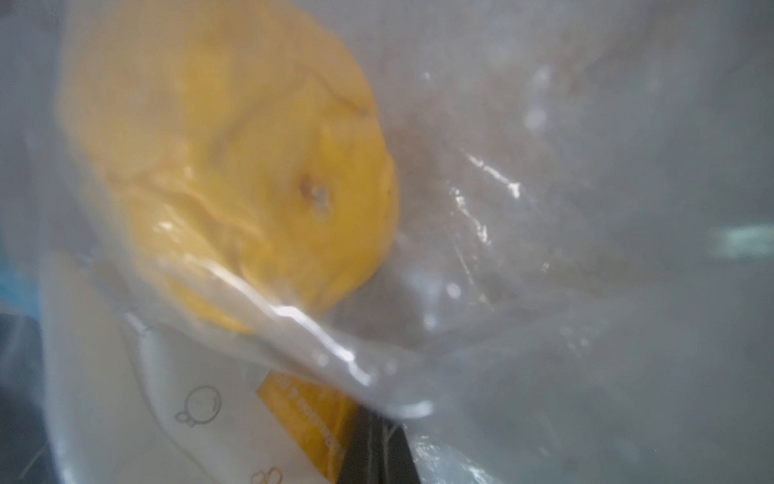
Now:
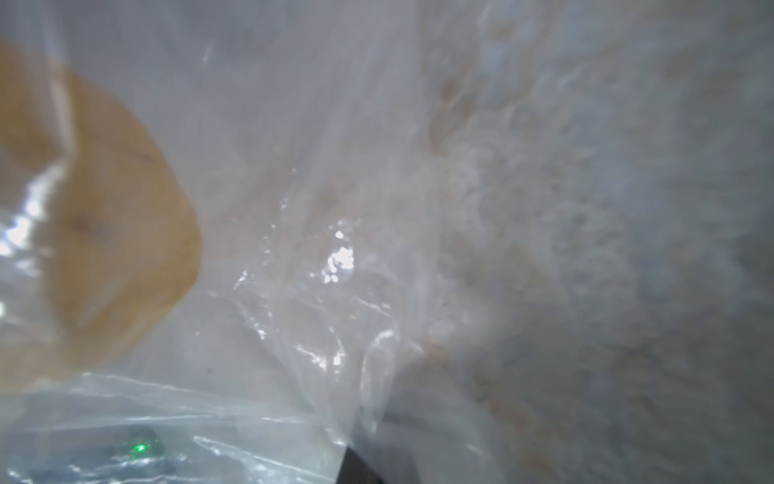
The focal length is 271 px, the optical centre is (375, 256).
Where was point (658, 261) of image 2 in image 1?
out of view
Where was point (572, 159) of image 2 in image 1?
out of view
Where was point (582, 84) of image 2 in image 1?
out of view
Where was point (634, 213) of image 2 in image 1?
out of view
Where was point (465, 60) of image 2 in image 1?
out of view
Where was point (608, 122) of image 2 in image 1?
out of view
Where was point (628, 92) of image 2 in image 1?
out of view
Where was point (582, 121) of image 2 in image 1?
out of view
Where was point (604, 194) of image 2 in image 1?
out of view
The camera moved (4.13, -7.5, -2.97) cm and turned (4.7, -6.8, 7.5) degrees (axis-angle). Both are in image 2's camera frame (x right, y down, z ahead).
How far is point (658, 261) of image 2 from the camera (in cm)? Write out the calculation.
Same point in image 1: out of view, so can't triangulate
Depth by eye: about 5.0 cm
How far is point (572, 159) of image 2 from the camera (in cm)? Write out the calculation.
Same point in image 1: out of view, so can't triangulate
Depth by eye: about 5.5 cm
